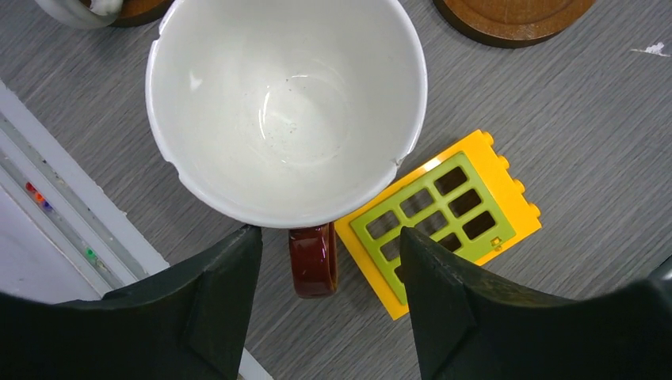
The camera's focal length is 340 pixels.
Prompt: What depth would a depth sensor at the camera report for the point at x=452, y=256? Use a full sentence.
Response: The z-distance from the camera to the point at x=452, y=256 is 11 cm.

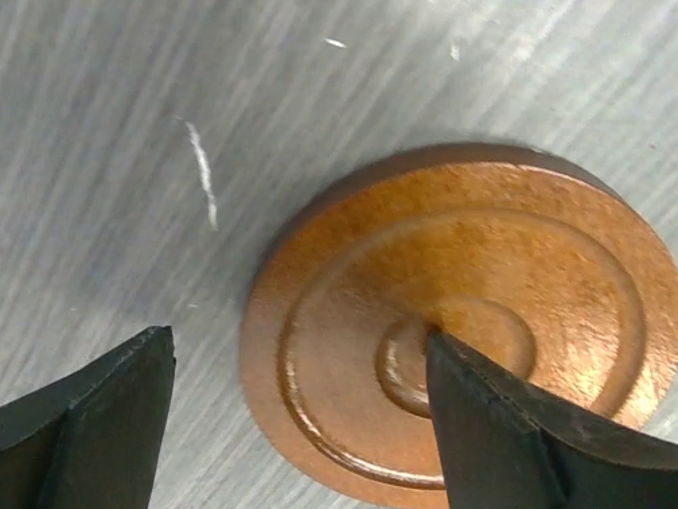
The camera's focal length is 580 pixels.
Prompt: What depth would a depth sensor at the camera report for the point at x=19, y=381? Use a full sentence.
Response: The z-distance from the camera to the point at x=19, y=381 is 16 cm.

